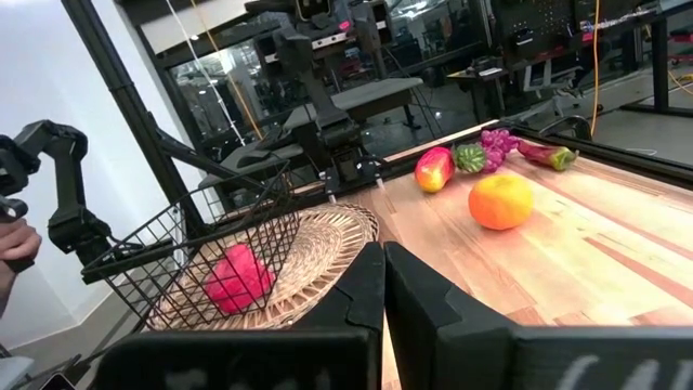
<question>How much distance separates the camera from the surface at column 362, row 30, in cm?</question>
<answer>48.4</answer>
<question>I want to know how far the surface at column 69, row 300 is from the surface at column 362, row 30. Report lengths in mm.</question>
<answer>3059</answer>
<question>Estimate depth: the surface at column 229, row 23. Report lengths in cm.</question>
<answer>328.7</answer>
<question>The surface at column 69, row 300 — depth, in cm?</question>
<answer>250.9</answer>
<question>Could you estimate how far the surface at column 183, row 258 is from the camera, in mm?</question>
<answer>687</answer>
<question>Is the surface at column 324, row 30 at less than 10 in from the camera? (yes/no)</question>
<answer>no</answer>
